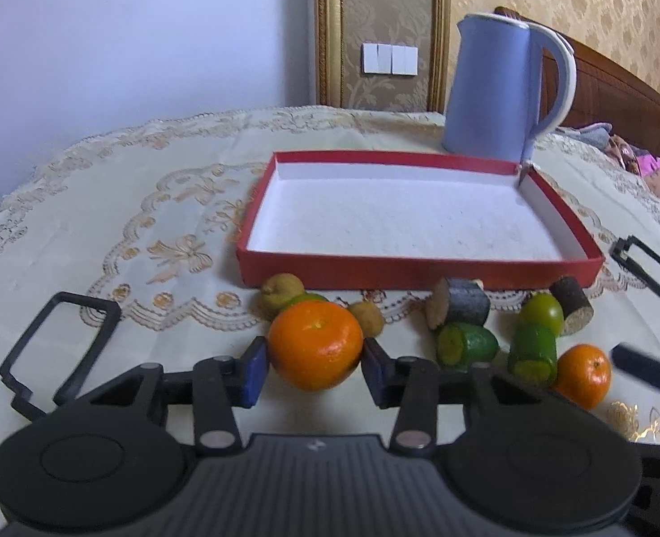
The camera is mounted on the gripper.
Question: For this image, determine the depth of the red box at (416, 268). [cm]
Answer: 23.0 centimeters.

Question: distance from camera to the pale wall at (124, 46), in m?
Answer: 0.667 meters.

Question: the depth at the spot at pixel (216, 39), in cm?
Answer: 74.8 centimeters.

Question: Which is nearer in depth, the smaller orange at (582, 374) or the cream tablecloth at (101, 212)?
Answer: The smaller orange.

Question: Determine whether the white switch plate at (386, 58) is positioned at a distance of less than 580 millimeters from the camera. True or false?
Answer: False.

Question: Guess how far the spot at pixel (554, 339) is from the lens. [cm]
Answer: 17.6 centimeters.

